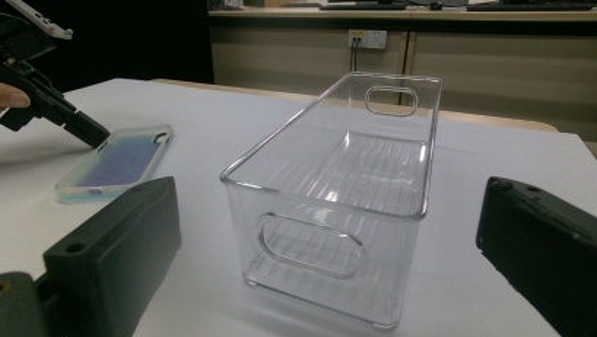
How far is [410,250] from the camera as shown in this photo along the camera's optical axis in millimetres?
136

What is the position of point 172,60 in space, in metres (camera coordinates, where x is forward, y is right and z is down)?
(1.239, -0.492, -0.424)

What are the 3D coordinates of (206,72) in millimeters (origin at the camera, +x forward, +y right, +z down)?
(1432, -416, -436)

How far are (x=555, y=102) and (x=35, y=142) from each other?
1.685 m

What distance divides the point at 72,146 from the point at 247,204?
331mm

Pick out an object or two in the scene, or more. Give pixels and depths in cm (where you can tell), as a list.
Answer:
- empty clear plastic bin [318, 241]
- case [116, 164]: 33.1 cm

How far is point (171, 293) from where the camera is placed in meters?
0.190

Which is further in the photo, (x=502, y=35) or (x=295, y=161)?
(x=502, y=35)

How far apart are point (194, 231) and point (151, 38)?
1.121 metres

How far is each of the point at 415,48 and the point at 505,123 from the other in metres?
1.068

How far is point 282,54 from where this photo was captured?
162.7 centimetres

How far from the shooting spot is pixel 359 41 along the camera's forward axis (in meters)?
1.448

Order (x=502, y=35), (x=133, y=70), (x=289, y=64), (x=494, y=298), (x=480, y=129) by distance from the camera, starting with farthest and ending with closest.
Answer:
(x=289, y=64) > (x=502, y=35) > (x=133, y=70) > (x=480, y=129) > (x=494, y=298)

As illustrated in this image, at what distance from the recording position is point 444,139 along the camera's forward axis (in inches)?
14.56

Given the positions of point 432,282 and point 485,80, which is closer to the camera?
point 432,282

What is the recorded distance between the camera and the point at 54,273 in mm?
53

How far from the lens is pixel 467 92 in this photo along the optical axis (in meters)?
1.407

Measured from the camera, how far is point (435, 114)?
23.2 centimetres
